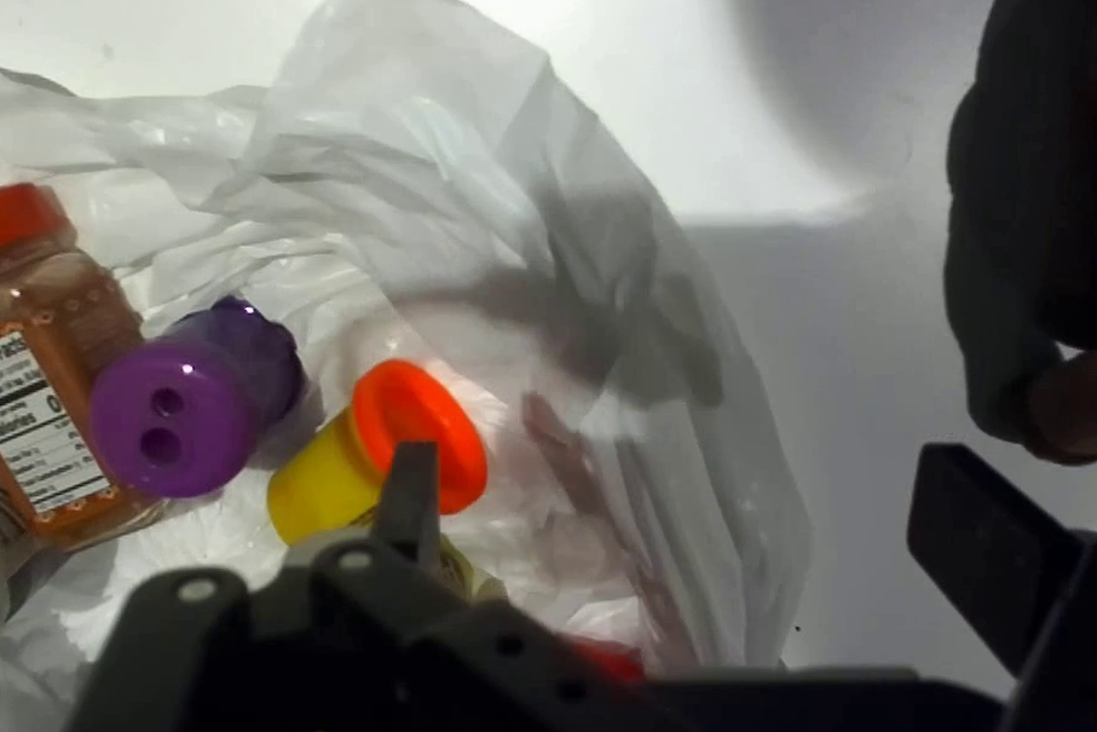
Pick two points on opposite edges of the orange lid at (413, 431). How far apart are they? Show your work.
Physical span ≈ 5.1 cm
Edge pixels: (369, 372), (469, 505)
Span in pixels = √((469 - 369)² + (505 - 372)²) = 166 px
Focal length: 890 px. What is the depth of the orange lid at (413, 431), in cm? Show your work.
Depth = focal length × physical span / span in pixels = 890 × 5.1 / 166 = 27.3 cm
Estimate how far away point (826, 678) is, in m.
0.10
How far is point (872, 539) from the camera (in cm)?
30.2
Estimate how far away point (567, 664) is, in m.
0.09
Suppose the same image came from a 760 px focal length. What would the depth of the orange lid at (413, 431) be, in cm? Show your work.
Depth = focal length × physical span / span in pixels = 760 × 5.1 / 166 = 23.3 cm
